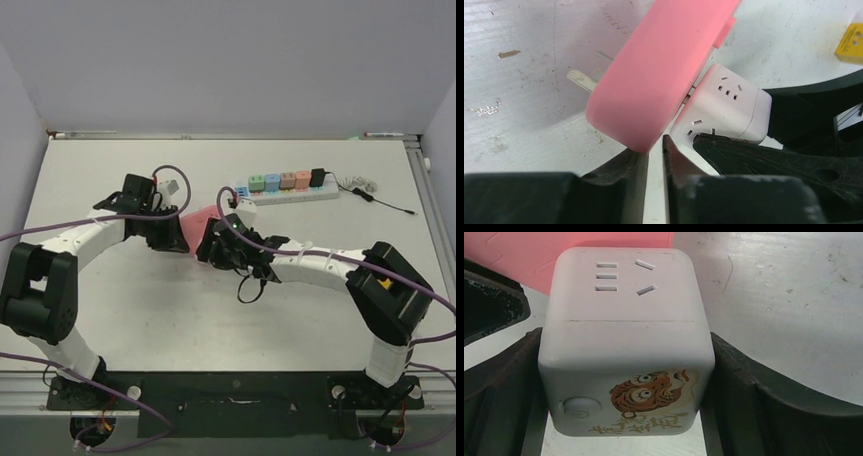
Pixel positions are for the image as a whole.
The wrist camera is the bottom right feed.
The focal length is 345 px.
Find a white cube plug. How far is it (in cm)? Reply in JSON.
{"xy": [627, 333], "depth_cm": 10.8}
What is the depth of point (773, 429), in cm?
6.8
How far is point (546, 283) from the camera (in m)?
0.158
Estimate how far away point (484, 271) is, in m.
0.154
